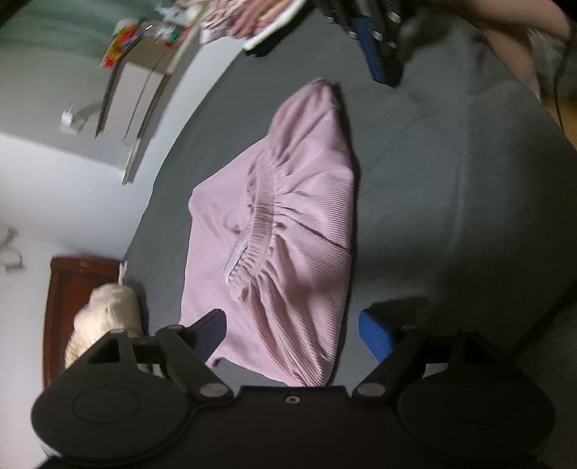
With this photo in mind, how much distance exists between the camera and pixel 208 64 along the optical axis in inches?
21.69

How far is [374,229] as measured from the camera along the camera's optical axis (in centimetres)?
16.7

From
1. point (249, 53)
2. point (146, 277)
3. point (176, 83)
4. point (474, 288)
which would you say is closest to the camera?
point (474, 288)

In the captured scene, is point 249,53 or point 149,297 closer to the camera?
point 249,53

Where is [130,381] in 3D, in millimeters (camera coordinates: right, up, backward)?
(-44, -35, -55)

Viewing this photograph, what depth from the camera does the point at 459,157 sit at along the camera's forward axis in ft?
0.414

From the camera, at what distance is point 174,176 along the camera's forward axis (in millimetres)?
679

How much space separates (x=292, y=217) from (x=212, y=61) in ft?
1.994

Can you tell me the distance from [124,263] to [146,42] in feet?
4.145

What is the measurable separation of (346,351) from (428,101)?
17.8cm

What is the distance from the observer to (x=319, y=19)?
0.952 ft

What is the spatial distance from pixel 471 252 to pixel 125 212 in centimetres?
140.0

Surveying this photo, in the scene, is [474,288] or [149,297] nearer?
[474,288]

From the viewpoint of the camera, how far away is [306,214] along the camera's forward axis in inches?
7.75

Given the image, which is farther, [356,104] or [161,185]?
[161,185]

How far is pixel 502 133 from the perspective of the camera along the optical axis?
0.342 feet

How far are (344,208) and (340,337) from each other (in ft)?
0.284

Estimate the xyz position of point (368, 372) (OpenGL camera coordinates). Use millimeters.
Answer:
(45, -74, -145)

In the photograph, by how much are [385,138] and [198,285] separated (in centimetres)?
31.5

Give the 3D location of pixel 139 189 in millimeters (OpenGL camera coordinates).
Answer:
(-667, 254, -1002)

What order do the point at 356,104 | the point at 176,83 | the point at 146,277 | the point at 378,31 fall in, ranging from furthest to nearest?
the point at 146,277
the point at 176,83
the point at 356,104
the point at 378,31

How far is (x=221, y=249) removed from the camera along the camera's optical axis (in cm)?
33.3

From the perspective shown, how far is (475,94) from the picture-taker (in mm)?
118
